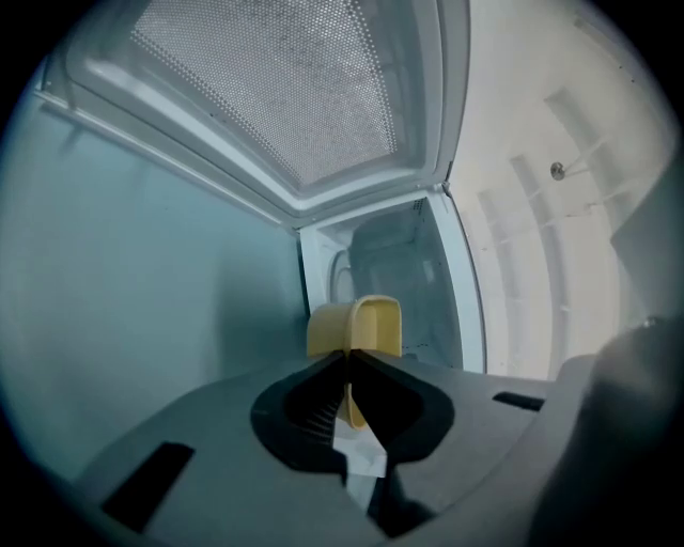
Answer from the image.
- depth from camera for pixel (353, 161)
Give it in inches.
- 6.0 in.
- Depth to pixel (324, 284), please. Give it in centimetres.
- 24.5 cm.
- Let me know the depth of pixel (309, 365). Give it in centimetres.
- 8.1 cm.
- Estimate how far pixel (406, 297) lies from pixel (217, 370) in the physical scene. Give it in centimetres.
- 44.5 cm.
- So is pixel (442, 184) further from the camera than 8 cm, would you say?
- Yes.
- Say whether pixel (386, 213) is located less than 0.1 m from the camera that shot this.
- No.
